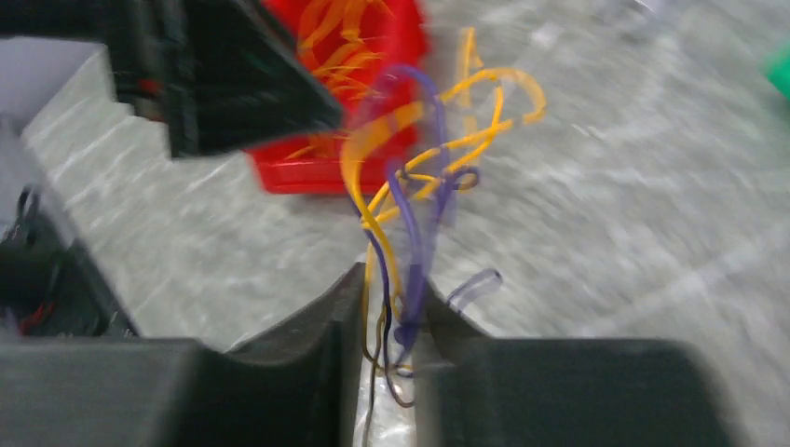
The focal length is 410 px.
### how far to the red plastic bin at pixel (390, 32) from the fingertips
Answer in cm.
19.7

